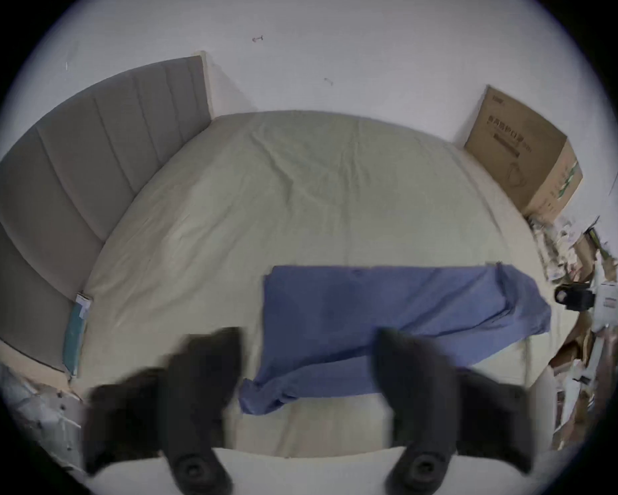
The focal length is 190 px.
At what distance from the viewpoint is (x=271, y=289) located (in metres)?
0.245

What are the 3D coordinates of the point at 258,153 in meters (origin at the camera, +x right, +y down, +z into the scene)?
(-0.138, -0.259, 0.468)

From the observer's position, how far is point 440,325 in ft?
0.729

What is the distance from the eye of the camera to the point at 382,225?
329 millimetres

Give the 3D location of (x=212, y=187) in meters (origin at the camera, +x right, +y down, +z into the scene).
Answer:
(-0.212, -0.133, 0.370)

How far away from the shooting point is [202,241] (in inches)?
11.17

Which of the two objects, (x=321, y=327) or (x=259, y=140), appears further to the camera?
(x=259, y=140)

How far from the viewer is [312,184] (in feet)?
1.270

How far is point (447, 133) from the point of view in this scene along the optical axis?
0.802 m

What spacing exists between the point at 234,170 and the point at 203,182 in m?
0.080

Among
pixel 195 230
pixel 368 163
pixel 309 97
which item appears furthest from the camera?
pixel 309 97

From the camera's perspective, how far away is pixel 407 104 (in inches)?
28.11

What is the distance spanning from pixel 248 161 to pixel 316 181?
19.4 centimetres

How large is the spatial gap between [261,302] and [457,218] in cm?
47.0

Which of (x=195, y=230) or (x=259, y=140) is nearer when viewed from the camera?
(x=195, y=230)

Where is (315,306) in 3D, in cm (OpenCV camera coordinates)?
(0.8, 7.5, 23.5)

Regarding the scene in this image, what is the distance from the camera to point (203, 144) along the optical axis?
52.8 cm

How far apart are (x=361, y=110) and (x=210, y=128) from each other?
72.1 centimetres

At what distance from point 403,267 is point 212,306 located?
28.8 centimetres

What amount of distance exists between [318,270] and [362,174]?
293mm

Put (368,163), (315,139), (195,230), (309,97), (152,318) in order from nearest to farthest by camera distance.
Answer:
1. (152,318)
2. (195,230)
3. (368,163)
4. (315,139)
5. (309,97)

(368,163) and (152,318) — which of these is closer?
(152,318)

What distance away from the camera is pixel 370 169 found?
0.446 metres
